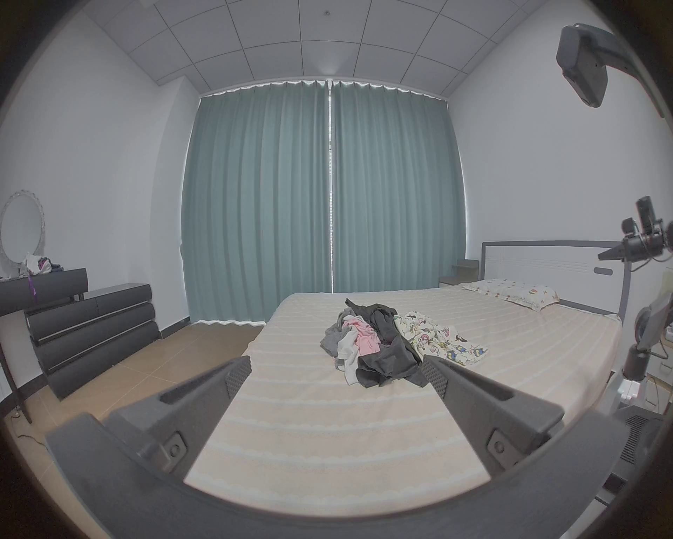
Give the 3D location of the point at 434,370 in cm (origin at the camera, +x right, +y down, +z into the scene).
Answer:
(5.4, 5.5, 8.3)

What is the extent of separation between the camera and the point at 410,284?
1.910 metres

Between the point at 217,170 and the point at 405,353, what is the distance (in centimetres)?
230.4

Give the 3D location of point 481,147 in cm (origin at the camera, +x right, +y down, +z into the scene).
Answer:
(160.8, -134.1, 141.7)

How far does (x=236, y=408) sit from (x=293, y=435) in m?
0.158

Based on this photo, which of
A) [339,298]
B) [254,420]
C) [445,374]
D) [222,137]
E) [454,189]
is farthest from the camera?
[454,189]

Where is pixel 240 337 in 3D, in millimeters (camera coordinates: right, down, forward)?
(-907, 656, 1561)

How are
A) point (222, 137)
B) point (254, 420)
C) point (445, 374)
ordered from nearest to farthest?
1. point (445, 374)
2. point (254, 420)
3. point (222, 137)

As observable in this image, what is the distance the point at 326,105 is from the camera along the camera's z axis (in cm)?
163.0

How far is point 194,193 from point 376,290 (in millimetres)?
2278

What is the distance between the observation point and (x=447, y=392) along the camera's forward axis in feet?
0.229

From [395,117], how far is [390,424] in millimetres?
2627

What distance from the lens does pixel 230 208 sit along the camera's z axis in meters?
1.683

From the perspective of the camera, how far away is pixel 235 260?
1742 millimetres

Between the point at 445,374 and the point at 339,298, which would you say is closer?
the point at 445,374

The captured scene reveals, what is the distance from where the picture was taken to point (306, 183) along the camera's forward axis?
1.716 metres

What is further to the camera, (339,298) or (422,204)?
(422,204)

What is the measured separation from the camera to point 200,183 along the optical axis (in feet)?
5.302

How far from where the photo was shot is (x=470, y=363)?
456 mm

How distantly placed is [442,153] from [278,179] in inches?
77.03

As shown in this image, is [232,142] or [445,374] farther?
[232,142]

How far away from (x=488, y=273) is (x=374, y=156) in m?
1.724

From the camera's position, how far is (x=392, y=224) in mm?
1829
